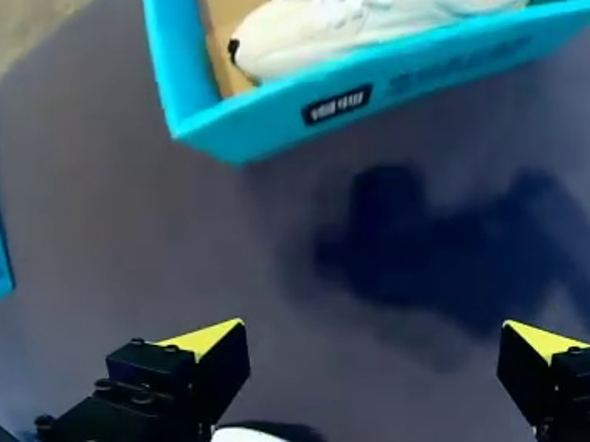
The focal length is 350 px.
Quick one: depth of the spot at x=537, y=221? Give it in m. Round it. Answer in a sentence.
The spot at x=537, y=221 is at a depth of 0.30 m.
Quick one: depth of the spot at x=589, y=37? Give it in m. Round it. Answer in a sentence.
The spot at x=589, y=37 is at a depth of 0.29 m.
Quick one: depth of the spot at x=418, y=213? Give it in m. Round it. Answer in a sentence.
The spot at x=418, y=213 is at a depth of 0.32 m.
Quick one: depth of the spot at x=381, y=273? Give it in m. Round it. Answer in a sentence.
The spot at x=381, y=273 is at a depth of 0.33 m.
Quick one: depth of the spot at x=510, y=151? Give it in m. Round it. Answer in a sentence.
The spot at x=510, y=151 is at a depth of 0.31 m.
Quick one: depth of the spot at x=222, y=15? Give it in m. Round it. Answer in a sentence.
The spot at x=222, y=15 is at a depth of 0.34 m.
